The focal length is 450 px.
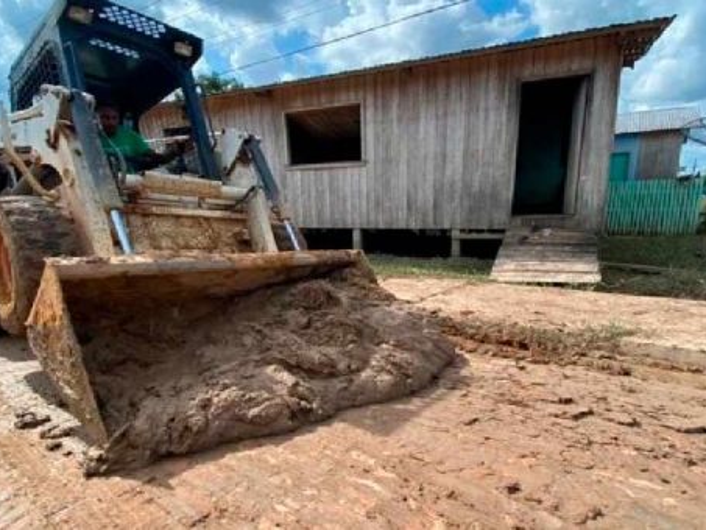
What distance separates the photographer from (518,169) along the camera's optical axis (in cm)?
1234

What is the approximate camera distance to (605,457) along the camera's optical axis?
2053 mm

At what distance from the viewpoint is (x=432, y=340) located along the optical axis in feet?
10.2

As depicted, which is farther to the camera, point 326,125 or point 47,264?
point 326,125

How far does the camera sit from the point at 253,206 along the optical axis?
12.6ft

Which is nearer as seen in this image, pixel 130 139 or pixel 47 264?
pixel 47 264

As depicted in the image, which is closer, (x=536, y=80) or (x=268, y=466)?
(x=268, y=466)

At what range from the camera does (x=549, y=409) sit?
2.53 meters

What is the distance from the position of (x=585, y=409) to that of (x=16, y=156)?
437cm

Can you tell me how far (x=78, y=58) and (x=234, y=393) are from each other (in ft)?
10.1

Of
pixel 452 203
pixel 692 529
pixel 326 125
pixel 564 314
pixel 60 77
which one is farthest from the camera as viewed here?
pixel 326 125

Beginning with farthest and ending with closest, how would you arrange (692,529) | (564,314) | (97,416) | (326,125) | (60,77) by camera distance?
1. (326,125)
2. (564,314)
3. (60,77)
4. (97,416)
5. (692,529)

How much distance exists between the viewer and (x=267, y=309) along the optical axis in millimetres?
2911

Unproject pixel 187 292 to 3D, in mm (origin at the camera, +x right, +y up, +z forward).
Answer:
(-1020, -169, 2735)

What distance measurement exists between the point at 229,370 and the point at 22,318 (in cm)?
163

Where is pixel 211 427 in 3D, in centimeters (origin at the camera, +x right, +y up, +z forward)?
(-65, -75, 204)

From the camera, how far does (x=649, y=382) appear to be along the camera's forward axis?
3.03m

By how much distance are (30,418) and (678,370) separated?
4189mm

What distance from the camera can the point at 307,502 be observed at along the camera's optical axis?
1707mm

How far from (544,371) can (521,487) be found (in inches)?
59.4

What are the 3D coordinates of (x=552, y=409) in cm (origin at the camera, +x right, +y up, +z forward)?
(108, -79, 253)

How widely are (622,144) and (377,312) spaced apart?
22681 mm

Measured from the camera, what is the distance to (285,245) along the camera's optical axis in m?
3.98
